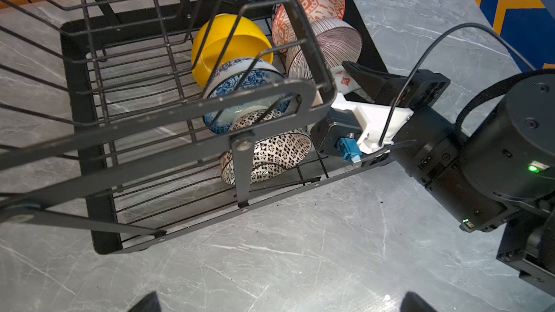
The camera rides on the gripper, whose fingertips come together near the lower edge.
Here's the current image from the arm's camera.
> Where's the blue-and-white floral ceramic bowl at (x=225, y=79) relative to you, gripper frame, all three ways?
0.059 meters to the left, 0.045 meters up, 0.222 meters forward
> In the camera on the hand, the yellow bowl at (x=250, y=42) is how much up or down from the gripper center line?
0.078 meters up
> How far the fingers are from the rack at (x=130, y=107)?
roughly 0.375 meters
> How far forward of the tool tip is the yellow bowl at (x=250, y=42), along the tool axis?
roughly 0.284 meters
